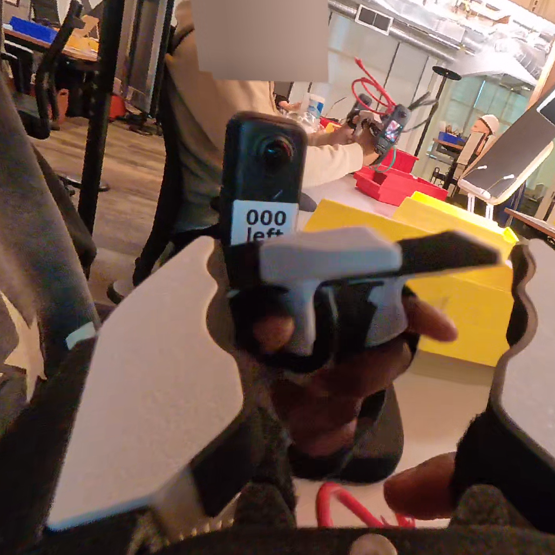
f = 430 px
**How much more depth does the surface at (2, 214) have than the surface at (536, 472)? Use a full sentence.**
In this image, the surface at (2, 214) is behind the surface at (536, 472) by roughly 0.182 m.

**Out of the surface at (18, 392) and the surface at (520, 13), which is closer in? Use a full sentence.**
Depth-wise, of the surface at (18, 392) and the surface at (520, 13), the nearer is the surface at (18, 392).

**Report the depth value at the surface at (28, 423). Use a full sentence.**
Looking through the camera, the surface at (28, 423) is about 0.081 m away.

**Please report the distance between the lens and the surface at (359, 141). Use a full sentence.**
The surface at (359, 141) sits 1.082 m from the camera.

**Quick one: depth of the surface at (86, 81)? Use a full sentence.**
The distance between the camera and the surface at (86, 81) comes out to 3.884 m.

